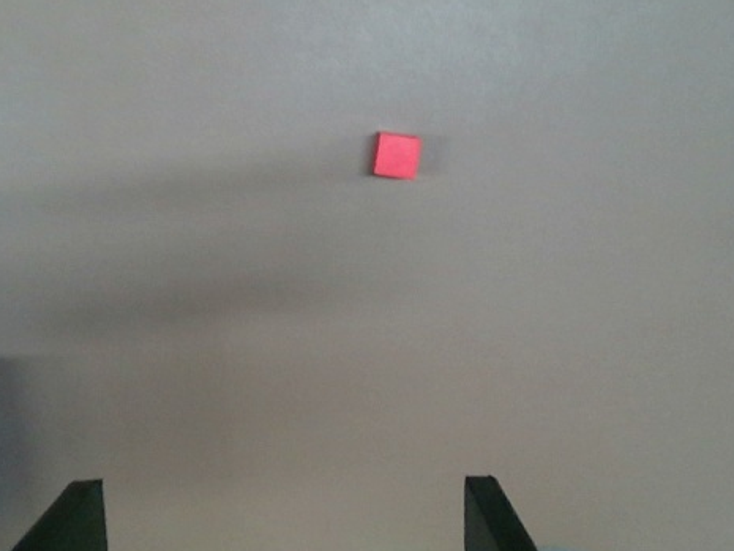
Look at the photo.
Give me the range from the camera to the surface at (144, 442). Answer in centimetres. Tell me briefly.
The camera is separated from the surface at (144, 442) by 62.9cm.
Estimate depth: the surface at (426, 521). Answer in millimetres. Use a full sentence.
From where the picture was taken, the surface at (426, 521) is about 673mm away.
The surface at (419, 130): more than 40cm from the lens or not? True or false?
True
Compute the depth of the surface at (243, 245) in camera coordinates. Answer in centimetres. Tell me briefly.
The depth of the surface at (243, 245) is 57.3cm.
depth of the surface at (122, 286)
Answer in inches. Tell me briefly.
The surface at (122, 286) is at a depth of 22.8in.
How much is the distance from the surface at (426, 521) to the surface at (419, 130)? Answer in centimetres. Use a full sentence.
In the real scene, the surface at (426, 521) and the surface at (419, 130) are separated by 41.7cm, point to point.
